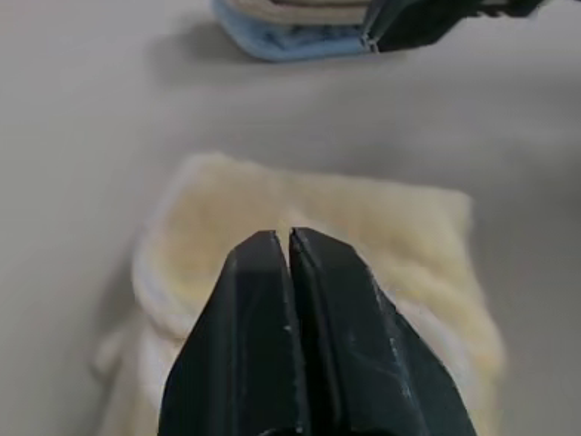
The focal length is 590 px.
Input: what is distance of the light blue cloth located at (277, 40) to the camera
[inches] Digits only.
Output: 17.0
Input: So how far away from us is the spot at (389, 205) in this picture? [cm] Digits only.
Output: 22.6
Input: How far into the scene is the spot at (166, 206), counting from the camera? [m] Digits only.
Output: 0.219
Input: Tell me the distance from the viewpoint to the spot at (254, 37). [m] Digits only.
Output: 0.428
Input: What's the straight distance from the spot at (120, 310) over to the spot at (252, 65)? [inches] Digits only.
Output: 10.3
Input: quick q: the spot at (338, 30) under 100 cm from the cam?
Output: Yep
